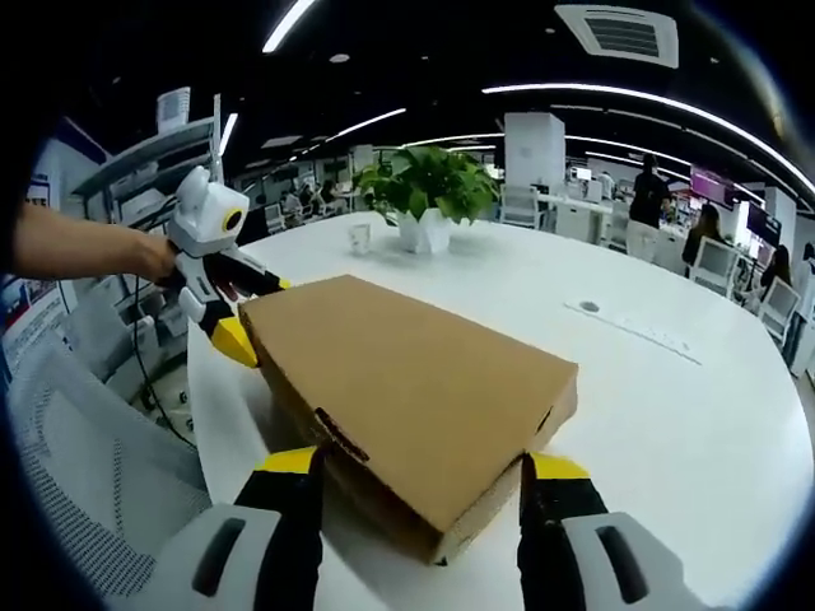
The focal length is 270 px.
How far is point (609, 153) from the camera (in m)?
3.986
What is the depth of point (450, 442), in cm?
10.2
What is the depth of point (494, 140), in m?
4.751
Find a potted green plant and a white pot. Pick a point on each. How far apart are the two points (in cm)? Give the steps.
Potted green plant: at (431, 187), depth ≈ 57.5 cm
White pot: at (423, 236), depth ≈ 68.3 cm
Difference across the image ≈ 9.1 cm
Depth difference = 68.3 - 57.5 = 10.8 cm
Straight-line distance = sqrt(difference across the image^2 + depth difference^2) = sqrt(9.1^2 + 10.8^2) = 14.1 cm
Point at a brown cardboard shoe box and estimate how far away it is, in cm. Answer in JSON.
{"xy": [431, 401], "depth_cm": 12.1}
